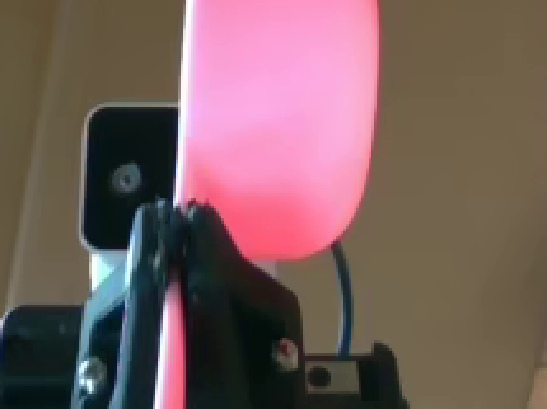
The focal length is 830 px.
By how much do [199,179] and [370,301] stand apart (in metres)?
0.828

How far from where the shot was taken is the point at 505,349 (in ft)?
3.184

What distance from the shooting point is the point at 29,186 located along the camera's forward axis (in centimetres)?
90.8

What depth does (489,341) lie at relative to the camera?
0.968m

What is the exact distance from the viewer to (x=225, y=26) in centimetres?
14.3

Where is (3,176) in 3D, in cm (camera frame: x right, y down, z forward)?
(-30.4, -3.2, 90.5)

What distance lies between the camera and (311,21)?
148 millimetres

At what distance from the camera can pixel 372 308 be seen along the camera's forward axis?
0.953 meters

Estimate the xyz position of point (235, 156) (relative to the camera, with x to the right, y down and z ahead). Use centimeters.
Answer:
(-0.7, -0.8, 14.2)

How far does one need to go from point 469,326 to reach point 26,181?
0.526 m

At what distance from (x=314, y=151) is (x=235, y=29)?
26mm

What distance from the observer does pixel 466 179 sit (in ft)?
3.052

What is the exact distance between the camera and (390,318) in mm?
956

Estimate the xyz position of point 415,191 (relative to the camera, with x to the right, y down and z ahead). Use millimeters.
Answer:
(154, -15, 929)

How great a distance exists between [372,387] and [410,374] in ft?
2.592

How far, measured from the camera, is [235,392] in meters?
0.131

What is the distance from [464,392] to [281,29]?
35.21 inches

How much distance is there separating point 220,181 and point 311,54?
0.092 ft
